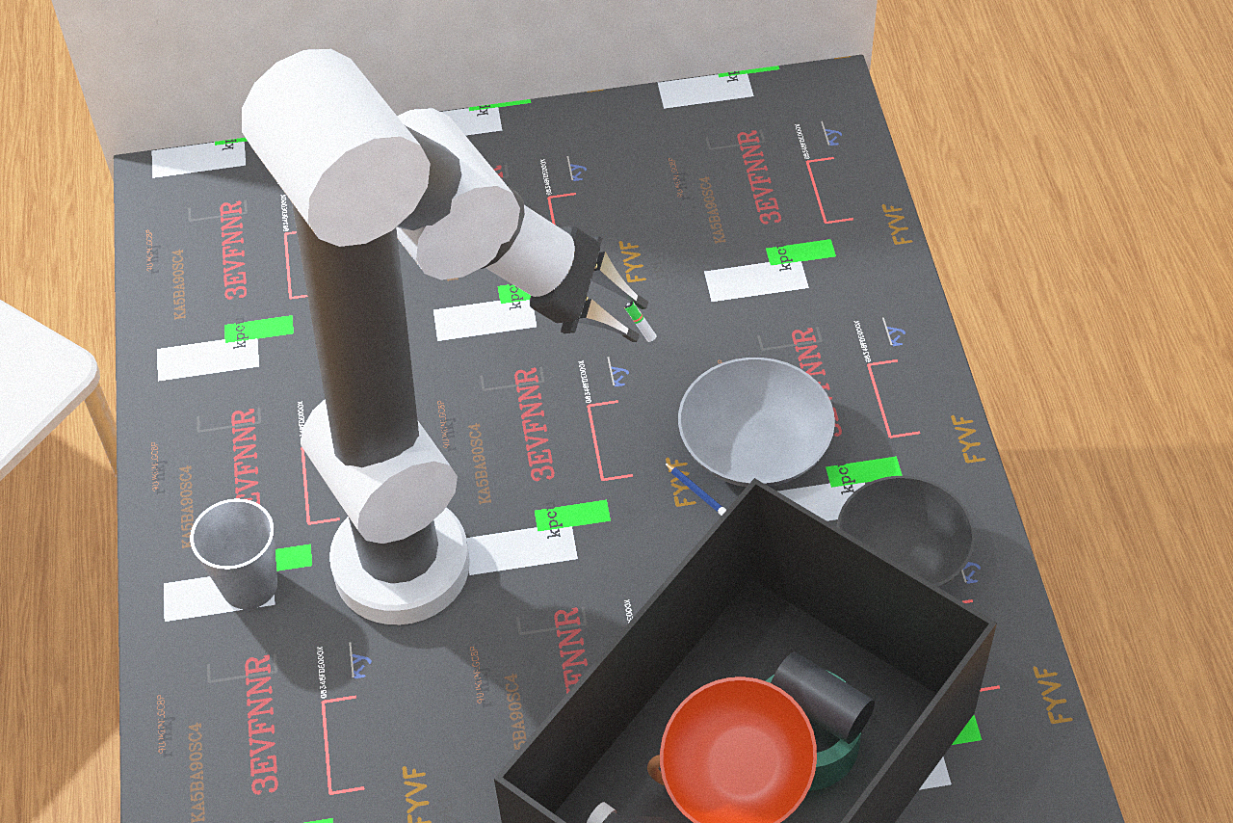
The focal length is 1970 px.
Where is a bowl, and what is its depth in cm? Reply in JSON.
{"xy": [912, 525], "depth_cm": 198.3}
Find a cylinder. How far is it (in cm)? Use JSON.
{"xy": [825, 697], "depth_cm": 177.0}
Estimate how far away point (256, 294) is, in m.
2.198
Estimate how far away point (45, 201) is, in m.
3.488
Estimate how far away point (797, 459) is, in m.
2.033
